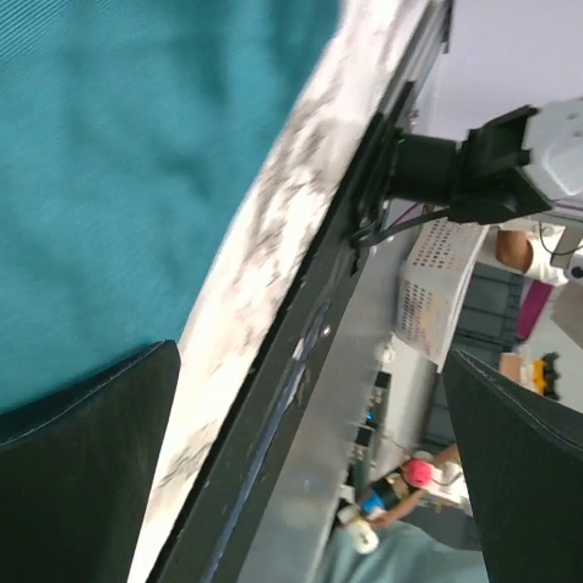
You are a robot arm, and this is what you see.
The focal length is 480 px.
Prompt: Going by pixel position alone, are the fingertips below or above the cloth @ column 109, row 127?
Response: below

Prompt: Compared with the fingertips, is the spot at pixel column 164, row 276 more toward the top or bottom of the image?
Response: top

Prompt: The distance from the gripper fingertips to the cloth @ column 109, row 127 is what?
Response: 8.4 cm

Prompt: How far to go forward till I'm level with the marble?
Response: 10.9 cm

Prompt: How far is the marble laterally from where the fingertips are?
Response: left by 2.0 cm

